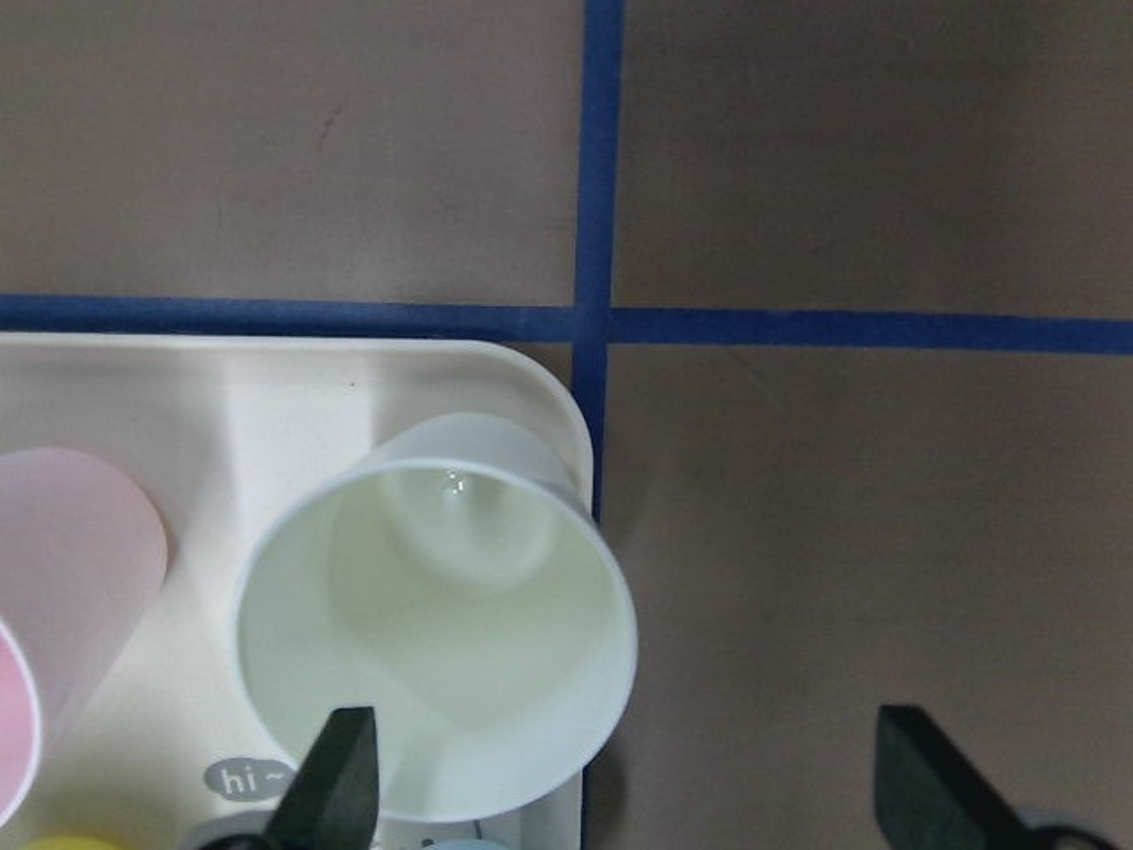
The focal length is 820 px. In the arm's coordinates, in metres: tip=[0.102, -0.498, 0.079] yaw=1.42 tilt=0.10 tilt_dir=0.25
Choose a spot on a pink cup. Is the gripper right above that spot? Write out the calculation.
Pink cup: pixel (80, 530)
Going straight down, the gripper lands at: (631, 704)
Offset right in the image ≈ -0.126 m
Offset up in the image ≈ 0.029 m
Image right, in the arm's axes = (cos(yaw), sin(yaw)) = (cos(1.42), sin(1.42)) = (0.150, 0.989)
Image up, in the arm's axes = (-sin(yaw), cos(yaw)) = (-0.989, 0.150)
Move = offset right * image right + offset up * image up = -0.126 * (0.150, 0.989) + 0.029 * (-0.989, 0.150) = (-0.048, -0.120) m
New position = tip + move = (0.102, -0.498) + (-0.048, -0.120) = (0.054, -0.618) m
Length of the move = sqrt((-0.048)^2 + (-0.120)^2) = 0.129 m
Lined up (within 0.02 m)? 0.129 >= 0.02, so no
